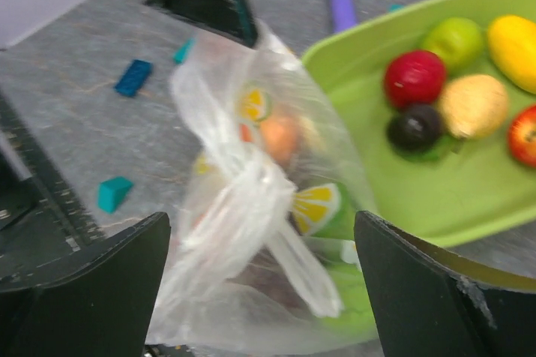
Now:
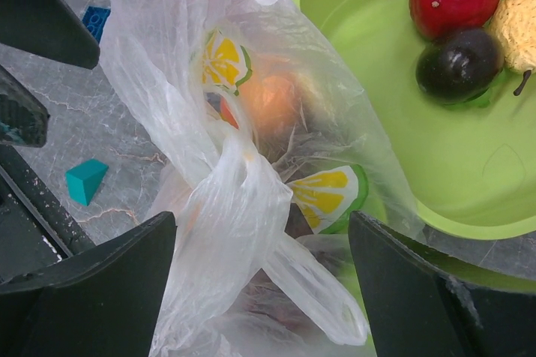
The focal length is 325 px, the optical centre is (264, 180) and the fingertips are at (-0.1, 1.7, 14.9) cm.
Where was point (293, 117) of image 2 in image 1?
[296, 147]
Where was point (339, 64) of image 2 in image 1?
[332, 112]
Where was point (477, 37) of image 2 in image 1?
[426, 110]
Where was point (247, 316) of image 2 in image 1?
[250, 287]
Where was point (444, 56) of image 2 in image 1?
[405, 121]
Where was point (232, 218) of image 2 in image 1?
[253, 202]
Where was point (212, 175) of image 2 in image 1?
[244, 171]
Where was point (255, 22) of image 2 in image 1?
[280, 79]
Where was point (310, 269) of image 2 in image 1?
[303, 252]
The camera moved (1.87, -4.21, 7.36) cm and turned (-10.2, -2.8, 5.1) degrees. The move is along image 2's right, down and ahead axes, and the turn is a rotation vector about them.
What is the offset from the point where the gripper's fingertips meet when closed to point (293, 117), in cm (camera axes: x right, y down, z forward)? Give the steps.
In image 1: (296, 147)
Lens distortion: small
Corrected for the turn = (296, 147) rotated by (10.2, 2.8, -5.1) degrees = (308, 83)
Shift in y = 83 - 117 = -34 px
Pixels from centre = 83 - 180 = -97 px
Depth = (focal length * move down - pixels from centre * move ahead) / shift = (325 * (-4.21) - (-97) * 7.36) / (-34) = (-1368.25 - (-713.92)) / (-34) = -654.33 / (-34) = 19.2 cm
Right of the camera = (x - centre x) * depth / focal length = (293 - 264) * 19.2 / 325 = 1.7 cm
Down from the camera = (y - centre y) * depth / focal length = (117 - 180) * 19.2 / 325 = -3.7 cm
Offset = (right, down, depth) - fingertips = (1.7, -3.7, 19.2) - (-0.1, 1.7, 14.9) = (1.8, -5.4, 4.3) cm
If I closed now, would that point be between the fingertips? no
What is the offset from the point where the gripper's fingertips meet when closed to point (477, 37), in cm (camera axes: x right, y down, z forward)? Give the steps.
In image 1: (426, 110)
Lens distortion: small
Corrected for the turn = (426, 110) rotated by (10.2, 2.8, -5.1) degrees = (447, 27)
Shift in x = 447 - 477 = -30 px
Pixels from centre = 447 - 264 = 183 px
Depth = (focal length * move right - pixels from centre * move ahead) / shift = (325 * 1.87 - 183 * 7.36) / (-30) = (607.75 - 1346.88) / (-30) = -739.13 / (-30) = 24.6 cm
Right of the camera ~ 16.3 cm
Down from the camera ~ -11.1 cm
Offset = (right, down, depth) - fingertips = (16.3, -11.1, 24.6) - (-0.1, 1.7, 14.9) = (16.4, -12.8, 9.7) cm
If I closed now, would that point be between the fingertips? no
